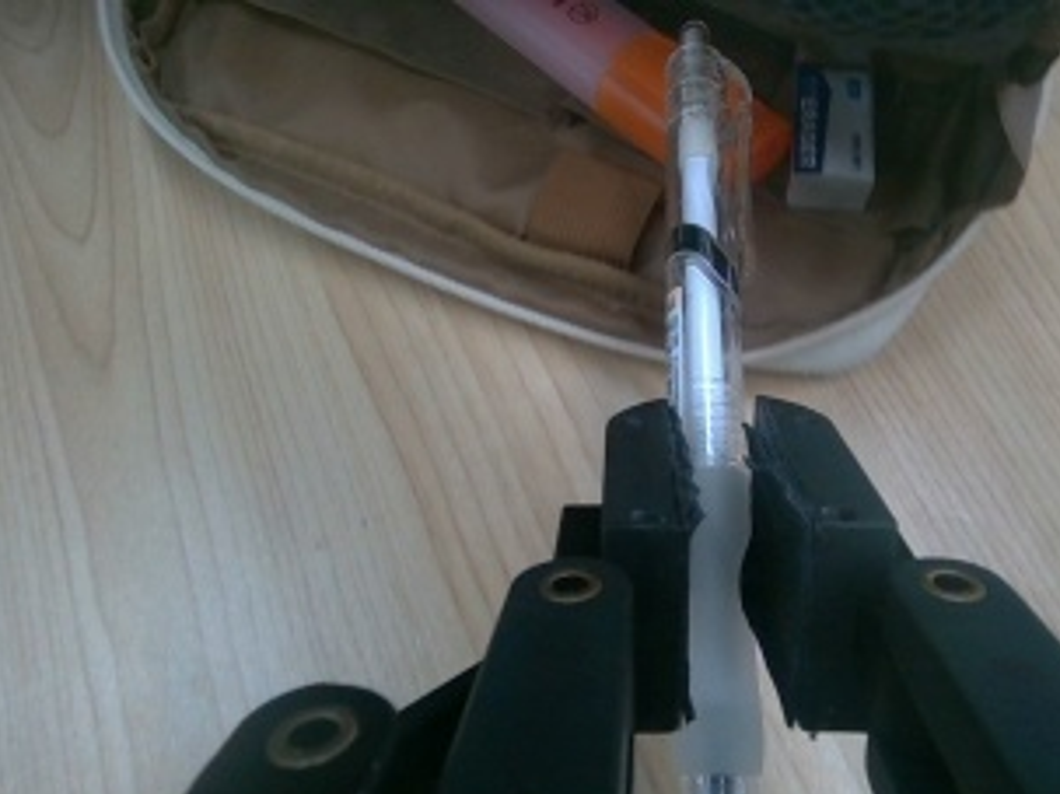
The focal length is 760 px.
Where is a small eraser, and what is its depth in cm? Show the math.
Pixel: (830, 183)
Edge pixels: (830, 71), (830, 208)
Apparent size = 208 − 71 = 137 px
True size ≈ 3.2 cm
Distance from the camera = focal length × true size ÷ apparent size = 760 × 3.2 ÷ 137 = 17.8 cm
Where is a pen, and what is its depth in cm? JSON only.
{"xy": [715, 743], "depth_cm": 8.4}
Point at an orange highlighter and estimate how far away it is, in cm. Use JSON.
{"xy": [589, 43], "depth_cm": 16.9}
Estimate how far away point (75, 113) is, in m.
0.21
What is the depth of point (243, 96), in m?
0.20
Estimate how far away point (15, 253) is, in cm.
19.2
